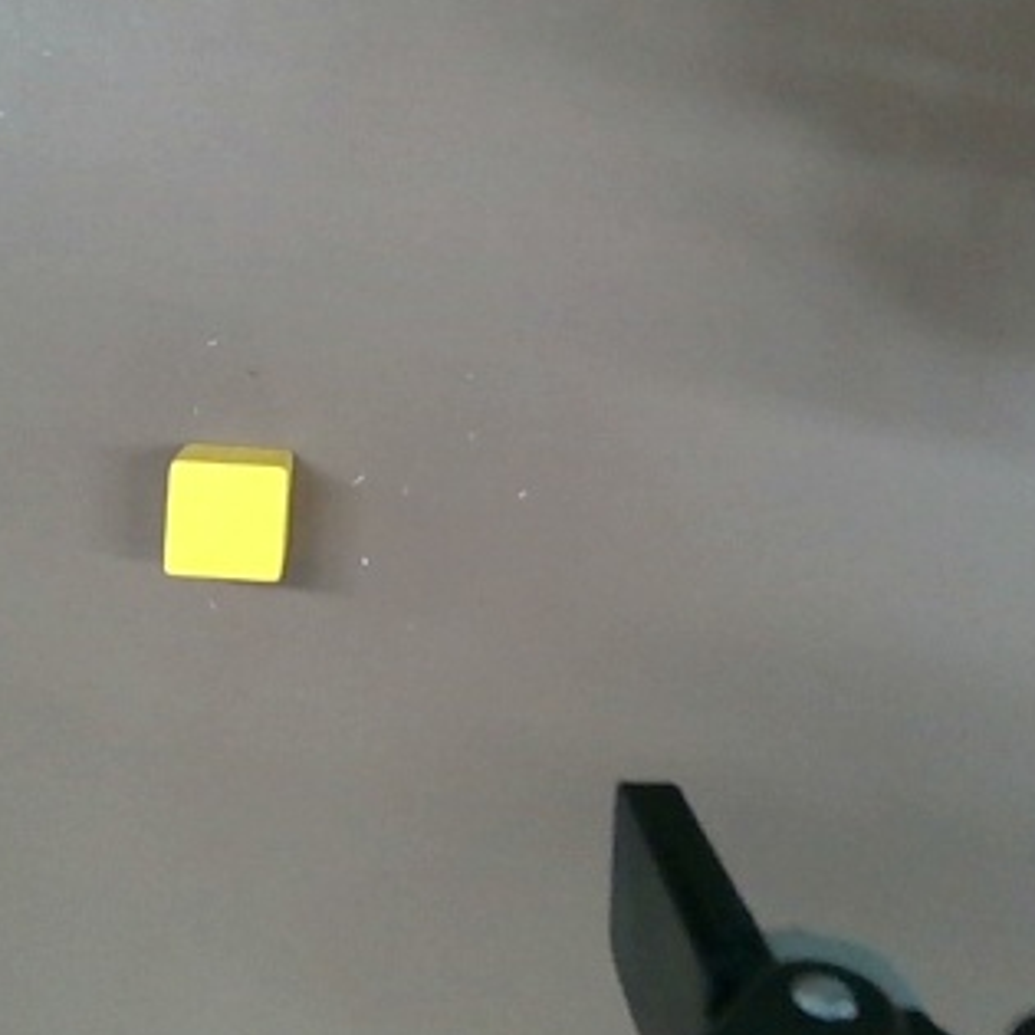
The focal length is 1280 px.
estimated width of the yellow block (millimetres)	49
